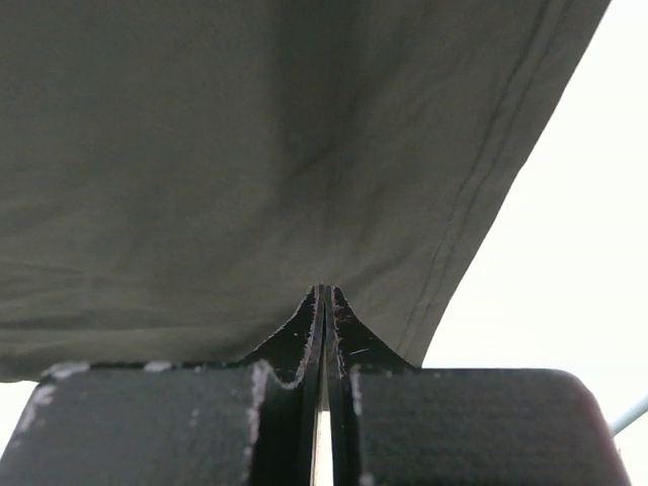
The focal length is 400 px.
<question>need distance the black t-shirt at pixel 242,132 to point 53,158
A: 7 cm B: 3 cm</question>
<answer>A: 7 cm</answer>
<question>need distance point 394,46 to point 150,209
A: 35 cm B: 20 cm C: 11 cm D: 6 cm</question>
<answer>C: 11 cm</answer>
<question>need distance point 232,344 to point 45,281
A: 6 cm B: 10 cm C: 16 cm D: 26 cm</question>
<answer>B: 10 cm</answer>
<question>need distance point 473,363 to point 166,116
A: 213 cm B: 21 cm C: 45 cm D: 98 cm</question>
<answer>B: 21 cm</answer>
<question>i need the depth for point 53,158
A: 15 cm B: 24 cm</question>
<answer>A: 15 cm</answer>
